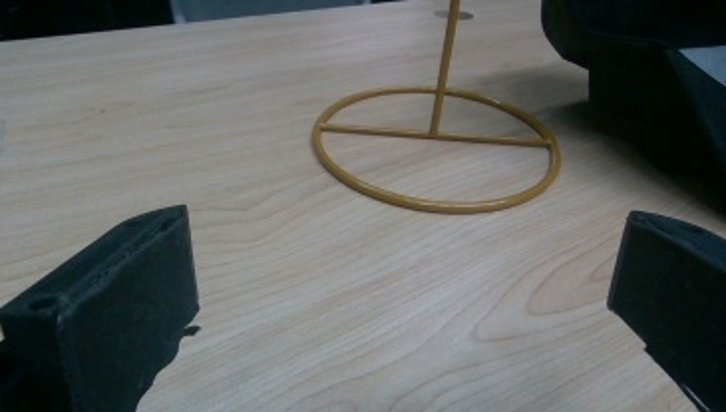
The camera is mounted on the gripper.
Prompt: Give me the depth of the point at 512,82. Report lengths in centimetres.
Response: Approximately 37.8 cm.

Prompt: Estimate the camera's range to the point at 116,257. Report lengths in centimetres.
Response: 6.8 cm, roughly.

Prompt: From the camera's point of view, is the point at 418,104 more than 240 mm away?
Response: Yep

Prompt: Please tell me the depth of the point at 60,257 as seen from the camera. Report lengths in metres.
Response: Its depth is about 0.193 m.

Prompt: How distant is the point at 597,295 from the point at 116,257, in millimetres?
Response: Estimated: 185 mm.

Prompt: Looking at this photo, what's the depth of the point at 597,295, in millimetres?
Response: The camera is 185 mm from the point at 597,295.

